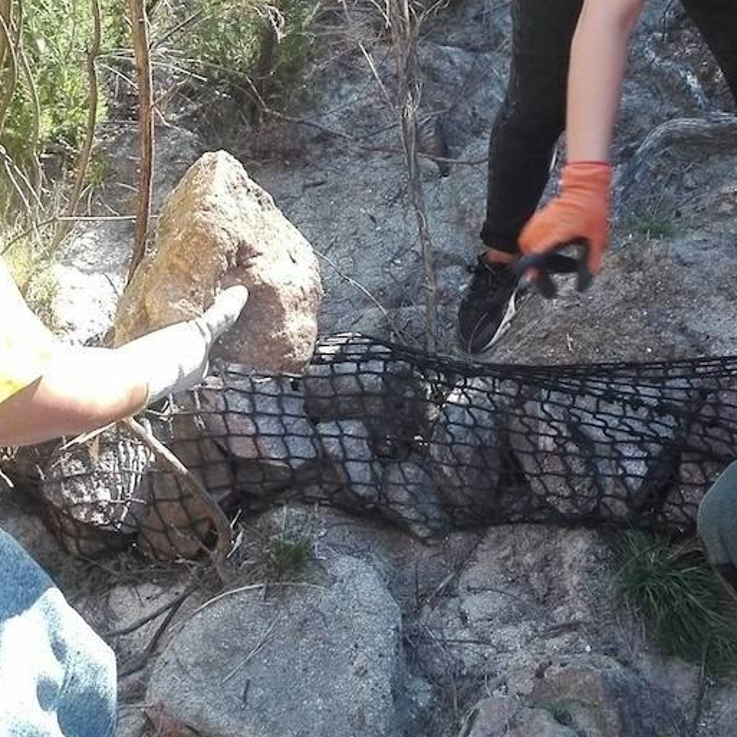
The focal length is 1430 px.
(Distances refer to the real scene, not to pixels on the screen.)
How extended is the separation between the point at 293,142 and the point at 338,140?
111 mm

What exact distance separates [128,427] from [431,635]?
62cm

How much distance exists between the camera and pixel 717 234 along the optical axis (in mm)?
3104

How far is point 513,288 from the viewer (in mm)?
2895

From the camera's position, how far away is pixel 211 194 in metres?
2.07

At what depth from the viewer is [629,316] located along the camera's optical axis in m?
2.97

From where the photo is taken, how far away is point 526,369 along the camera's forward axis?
2539mm

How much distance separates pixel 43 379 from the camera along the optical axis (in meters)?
1.18

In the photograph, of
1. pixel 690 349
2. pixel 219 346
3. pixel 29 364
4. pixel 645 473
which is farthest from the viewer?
pixel 690 349

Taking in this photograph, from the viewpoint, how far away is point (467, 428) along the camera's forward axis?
2536mm

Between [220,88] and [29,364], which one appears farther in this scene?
[220,88]

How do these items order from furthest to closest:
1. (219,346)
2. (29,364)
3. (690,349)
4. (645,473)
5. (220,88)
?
(220,88)
(690,349)
(645,473)
(219,346)
(29,364)

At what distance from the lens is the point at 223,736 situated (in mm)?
2245

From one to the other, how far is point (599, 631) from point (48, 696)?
1.19 m

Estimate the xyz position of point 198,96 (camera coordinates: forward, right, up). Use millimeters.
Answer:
(3445, -409, 656)

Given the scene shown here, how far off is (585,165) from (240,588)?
36.0 inches

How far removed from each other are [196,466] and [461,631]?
53 cm

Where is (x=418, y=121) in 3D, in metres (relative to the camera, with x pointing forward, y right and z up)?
(3.52, 0.12, 0.61)

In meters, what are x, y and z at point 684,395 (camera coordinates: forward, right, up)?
(2.50, 0.55, -0.05)

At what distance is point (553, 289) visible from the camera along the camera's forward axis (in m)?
2.04

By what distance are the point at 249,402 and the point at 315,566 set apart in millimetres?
345

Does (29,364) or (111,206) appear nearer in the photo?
(29,364)
